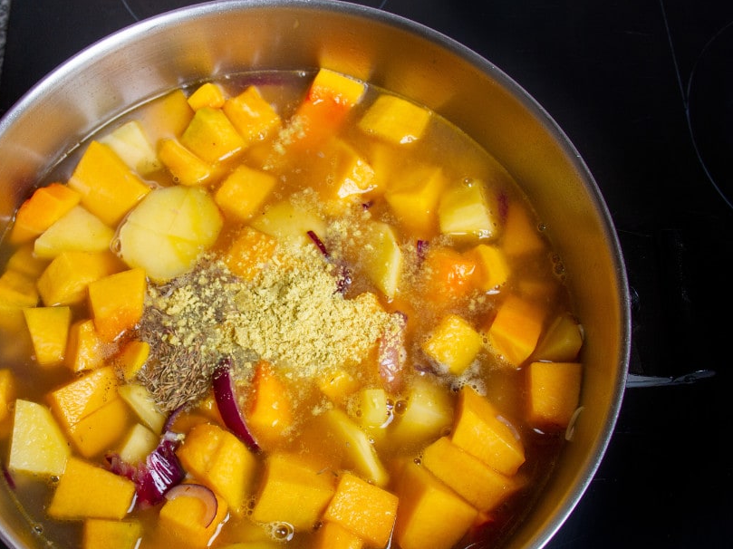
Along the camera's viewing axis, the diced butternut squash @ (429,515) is 36.6 centimetres out.
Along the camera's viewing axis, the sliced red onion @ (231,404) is 37.6 centimetres out.
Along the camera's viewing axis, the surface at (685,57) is 43.2 centimetres out.
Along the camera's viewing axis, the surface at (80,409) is 38.4 centimetres out.
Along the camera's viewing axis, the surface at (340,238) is 40.1 centimetres out.
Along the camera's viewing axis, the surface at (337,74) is 42.5 centimetres out.
